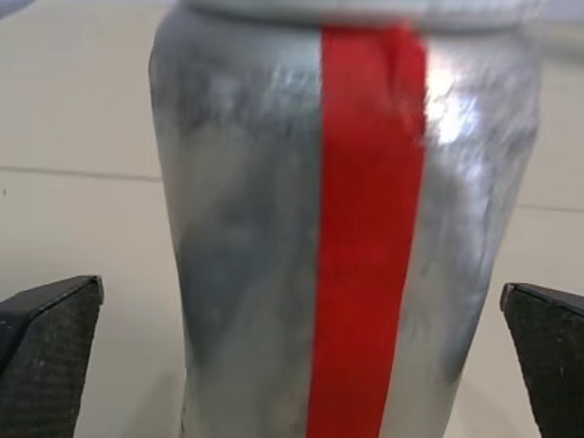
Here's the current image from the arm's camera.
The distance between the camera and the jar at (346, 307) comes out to 6.7 centimetres.
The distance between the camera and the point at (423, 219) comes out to 6.3 centimetres.
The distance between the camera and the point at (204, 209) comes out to 6.7 centimetres.
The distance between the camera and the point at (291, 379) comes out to 7.1 centimetres.
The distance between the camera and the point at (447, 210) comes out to 6.4 centimetres.
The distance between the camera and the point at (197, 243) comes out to 6.9 centimetres.
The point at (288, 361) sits 7.0 centimetres from the camera.
